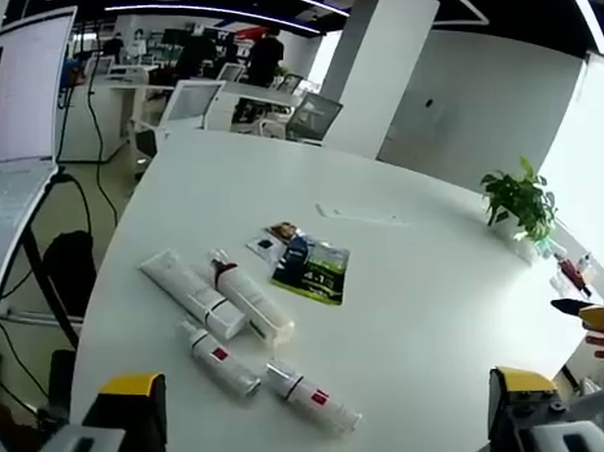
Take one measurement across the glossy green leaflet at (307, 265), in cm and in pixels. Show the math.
Actual size ≈ 11.4 cm
Edge pixels: (282, 256), (343, 279)
Apparent size = √((343 - 282)² + (279 - 256)²) = 65 px
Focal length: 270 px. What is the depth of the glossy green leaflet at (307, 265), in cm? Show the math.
Distance = focal length × actual size / apparent size = 270 × 11.4 / 65 = 47.4 cm
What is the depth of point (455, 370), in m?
0.381
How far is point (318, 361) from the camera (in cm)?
33.2
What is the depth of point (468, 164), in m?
2.655
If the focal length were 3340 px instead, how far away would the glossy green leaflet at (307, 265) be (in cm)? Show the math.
Distance = focal length × actual size / apparent size = 3340 × 11.4 / 65 = 585.8 cm
